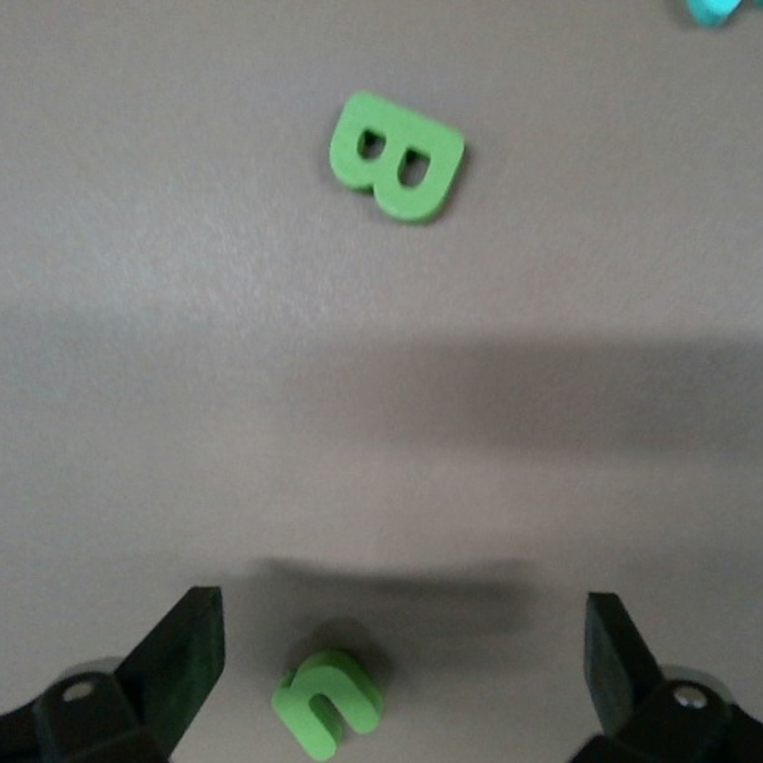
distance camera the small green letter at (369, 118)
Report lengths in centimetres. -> 15.0
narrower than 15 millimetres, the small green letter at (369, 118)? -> no
